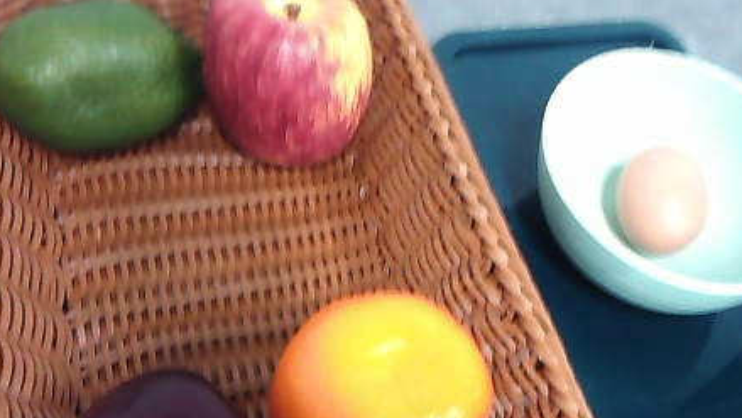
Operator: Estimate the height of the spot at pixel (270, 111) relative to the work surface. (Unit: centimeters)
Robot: 5.8 cm
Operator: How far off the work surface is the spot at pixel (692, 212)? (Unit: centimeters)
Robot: 3.5 cm
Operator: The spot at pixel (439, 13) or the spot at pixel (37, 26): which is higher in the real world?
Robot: the spot at pixel (37, 26)
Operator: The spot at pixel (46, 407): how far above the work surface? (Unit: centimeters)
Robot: 3.1 cm
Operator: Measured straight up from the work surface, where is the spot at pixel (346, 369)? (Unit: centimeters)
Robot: 7.0 cm
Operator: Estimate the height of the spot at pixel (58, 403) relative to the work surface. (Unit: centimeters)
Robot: 2.2 cm
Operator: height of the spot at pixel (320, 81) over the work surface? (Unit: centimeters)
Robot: 7.0 cm
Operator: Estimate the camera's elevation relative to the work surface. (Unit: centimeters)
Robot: 29.8 cm
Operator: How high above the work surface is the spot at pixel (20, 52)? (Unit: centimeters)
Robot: 6.3 cm
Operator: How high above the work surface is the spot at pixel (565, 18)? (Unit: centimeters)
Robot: 0.0 cm
